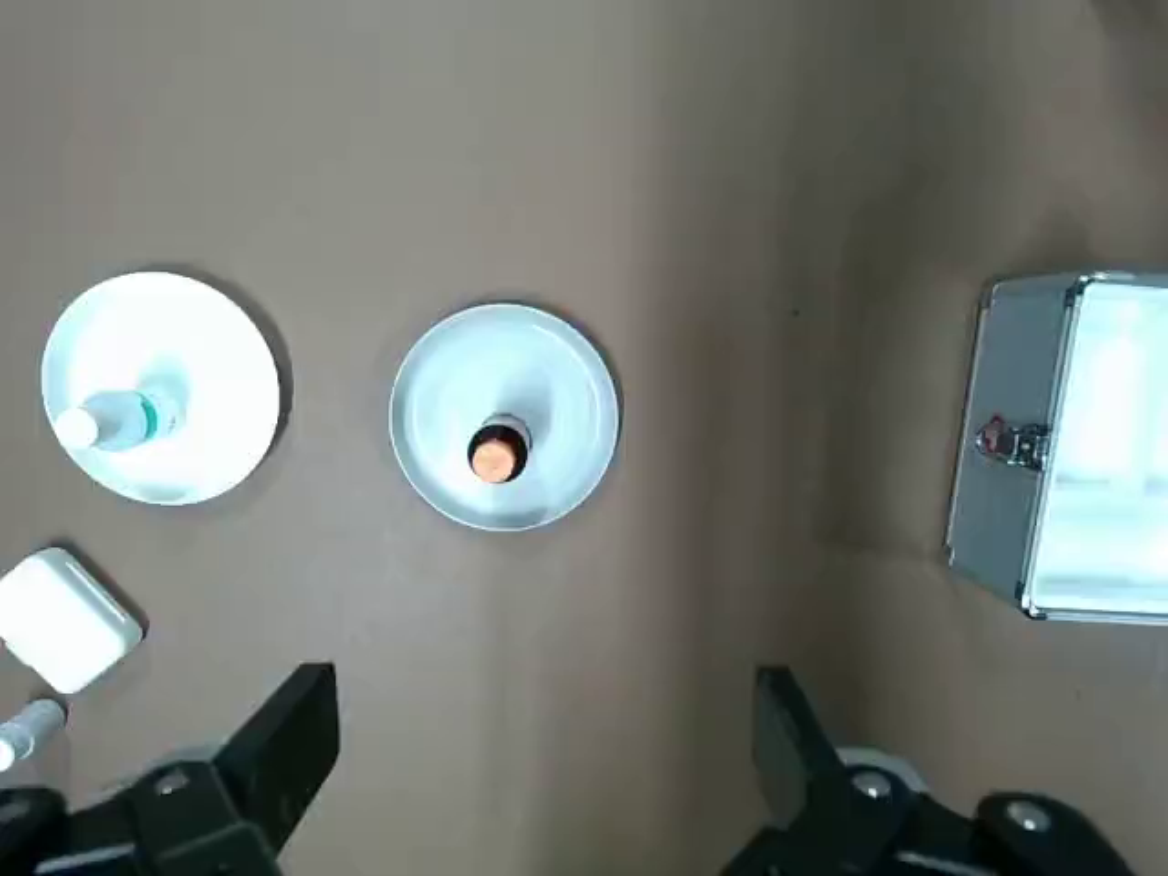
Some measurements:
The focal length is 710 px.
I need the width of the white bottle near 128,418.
4.3 cm

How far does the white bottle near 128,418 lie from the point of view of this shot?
51.4 cm

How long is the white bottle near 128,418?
9.0 cm

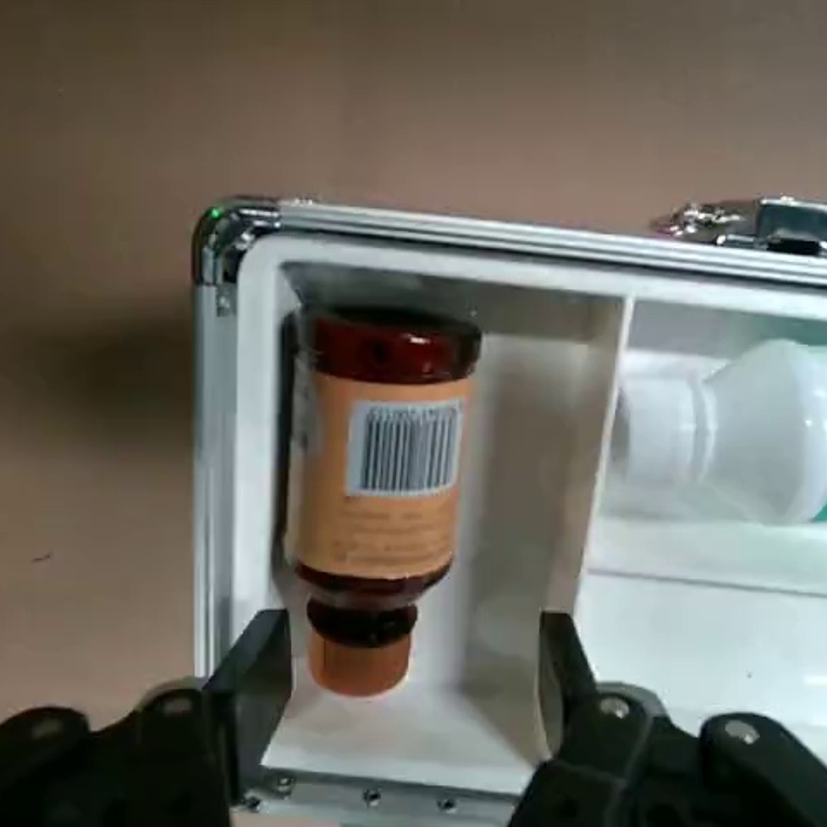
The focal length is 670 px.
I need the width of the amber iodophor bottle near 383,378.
3.9 cm

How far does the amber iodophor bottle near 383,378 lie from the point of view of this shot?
14.2 cm

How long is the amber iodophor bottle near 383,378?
9.7 cm

